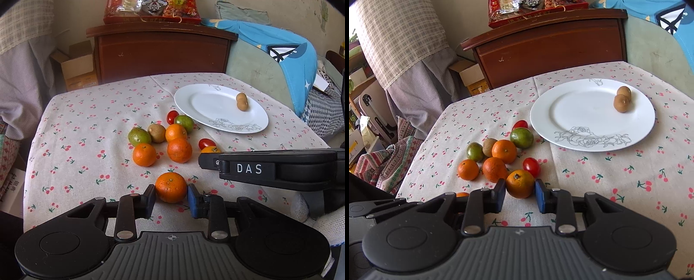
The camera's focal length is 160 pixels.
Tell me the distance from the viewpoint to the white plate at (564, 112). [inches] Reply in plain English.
Looks like 9.9 inches.
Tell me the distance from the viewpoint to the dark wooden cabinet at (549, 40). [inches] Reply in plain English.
Looks like 14.4 inches.
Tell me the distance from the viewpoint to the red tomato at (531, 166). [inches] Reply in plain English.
Looks like 7.0 inches.
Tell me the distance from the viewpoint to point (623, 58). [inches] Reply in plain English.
Looks like 14.3 inches.
